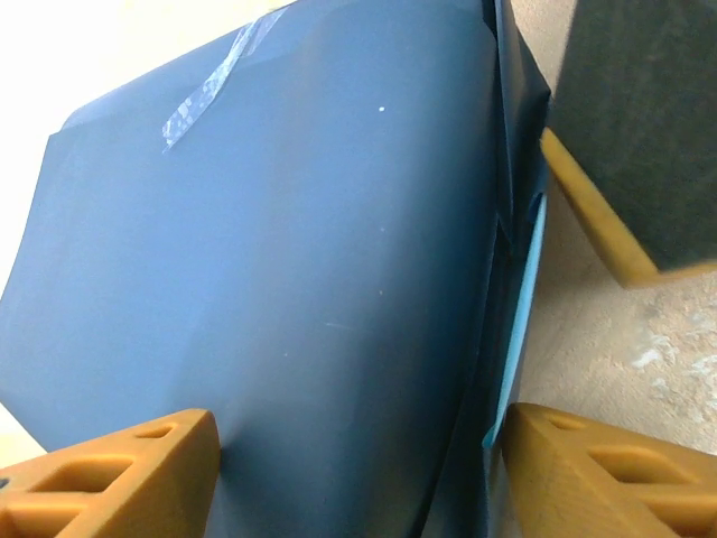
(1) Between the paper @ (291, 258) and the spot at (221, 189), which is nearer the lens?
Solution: the paper @ (291, 258)
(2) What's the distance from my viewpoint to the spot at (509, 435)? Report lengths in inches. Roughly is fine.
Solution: 4 in
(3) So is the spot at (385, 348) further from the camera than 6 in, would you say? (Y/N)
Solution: N
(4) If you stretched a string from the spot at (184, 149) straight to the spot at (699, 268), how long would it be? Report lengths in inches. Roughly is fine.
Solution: 5 in
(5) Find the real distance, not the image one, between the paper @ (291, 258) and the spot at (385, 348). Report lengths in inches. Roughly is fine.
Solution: 1 in
